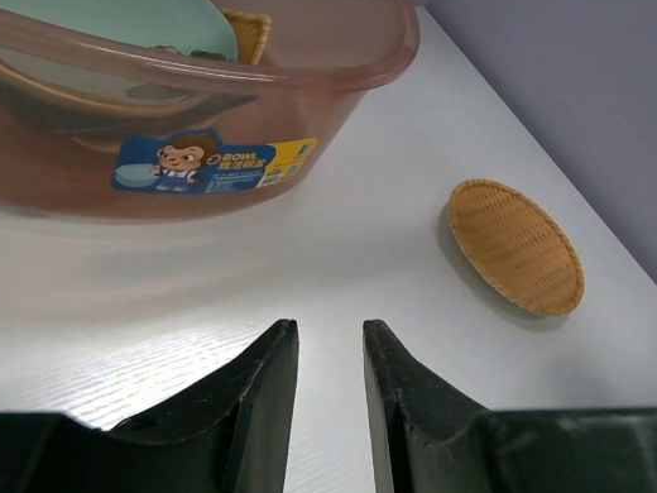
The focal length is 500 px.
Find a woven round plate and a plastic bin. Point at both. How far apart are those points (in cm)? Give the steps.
Woven round plate: pixel (508, 238), depth: about 55.0 cm
Plastic bin: pixel (22, 147), depth: about 27.1 cm
Difference across the image: about 36.2 cm
Depth difference = 55.0 - 27.1 = 27.9 cm
Total distance = sqrt(difference across the image^2 + depth difference^2) = sqrt(36.2^2 + 27.9^2) = 45.7 cm
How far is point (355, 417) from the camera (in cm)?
34.9
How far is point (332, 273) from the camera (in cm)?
41.7
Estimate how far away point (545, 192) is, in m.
0.675
